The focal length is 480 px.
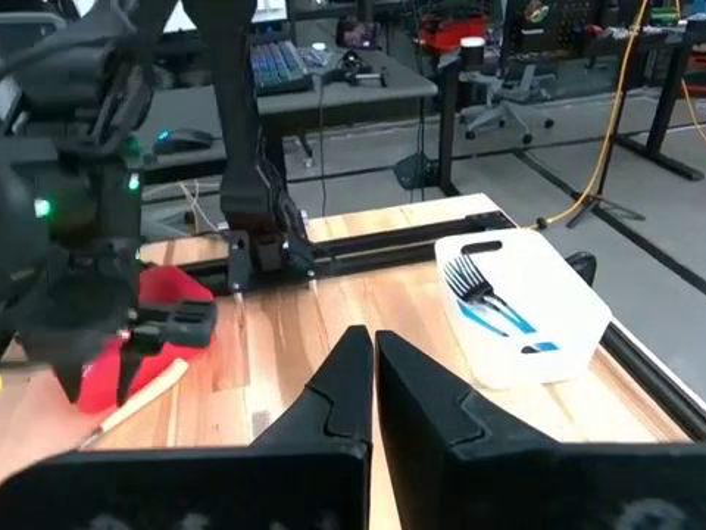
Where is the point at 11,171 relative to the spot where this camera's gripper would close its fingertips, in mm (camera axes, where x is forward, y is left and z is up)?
(144, 196, 70)

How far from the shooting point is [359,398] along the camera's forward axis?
0.071m

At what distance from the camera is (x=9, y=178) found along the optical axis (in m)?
0.251

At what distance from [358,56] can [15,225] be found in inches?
41.75

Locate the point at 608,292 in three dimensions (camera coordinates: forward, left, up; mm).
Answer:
(2011, -1062, -113)

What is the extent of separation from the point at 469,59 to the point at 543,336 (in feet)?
6.778

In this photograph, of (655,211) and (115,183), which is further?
(655,211)

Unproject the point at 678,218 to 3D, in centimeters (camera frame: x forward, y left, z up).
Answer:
(248.5, -167.4, 23.9)

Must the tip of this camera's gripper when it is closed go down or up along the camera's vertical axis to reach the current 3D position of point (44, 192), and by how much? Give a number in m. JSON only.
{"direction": "up", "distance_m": 0.061}

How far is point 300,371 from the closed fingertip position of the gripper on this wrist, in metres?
0.461

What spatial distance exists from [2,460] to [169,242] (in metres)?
0.419

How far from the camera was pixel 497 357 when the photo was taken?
1.583 feet

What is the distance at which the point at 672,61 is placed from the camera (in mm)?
2848

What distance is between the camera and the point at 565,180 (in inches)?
115.32

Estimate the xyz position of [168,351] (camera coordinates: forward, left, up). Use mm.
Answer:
(545, 215, -100)

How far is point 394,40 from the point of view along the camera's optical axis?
3214 mm

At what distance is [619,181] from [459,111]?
130.1cm

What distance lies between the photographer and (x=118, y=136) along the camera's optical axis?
1.022 feet

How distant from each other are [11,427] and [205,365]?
21.3 cm

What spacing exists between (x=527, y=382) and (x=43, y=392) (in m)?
0.549

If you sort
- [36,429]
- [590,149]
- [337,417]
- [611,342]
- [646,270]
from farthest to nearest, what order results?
1. [590,149]
2. [646,270]
3. [611,342]
4. [36,429]
5. [337,417]

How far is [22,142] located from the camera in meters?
0.270

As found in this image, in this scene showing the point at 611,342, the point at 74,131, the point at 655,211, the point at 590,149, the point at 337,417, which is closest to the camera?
the point at 337,417

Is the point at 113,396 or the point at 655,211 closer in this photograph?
the point at 113,396

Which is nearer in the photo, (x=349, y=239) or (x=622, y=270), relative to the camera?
(x=349, y=239)

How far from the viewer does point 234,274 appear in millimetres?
674

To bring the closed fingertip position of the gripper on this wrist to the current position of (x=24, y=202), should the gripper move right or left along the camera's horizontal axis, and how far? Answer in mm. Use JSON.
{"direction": "left", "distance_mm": 190}
